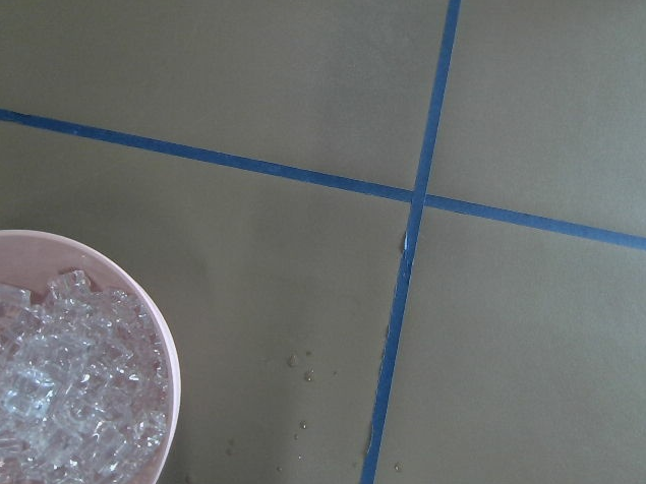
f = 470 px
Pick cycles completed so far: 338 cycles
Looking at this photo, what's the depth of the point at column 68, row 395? 308 mm
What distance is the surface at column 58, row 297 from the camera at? 331 mm
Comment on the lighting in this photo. Rather dim and muted.
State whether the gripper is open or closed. Can't tell; no gripper is visible.
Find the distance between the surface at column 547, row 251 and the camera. 380 mm
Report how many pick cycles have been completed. 338 cycles
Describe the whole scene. A pale pink round container holding many clear, chunky pieces sits at the left edge, partly out of view. It rests on a grey-brown tiled surface with blue lines between the tiles. A few small clear droplets are scattered on the surface.
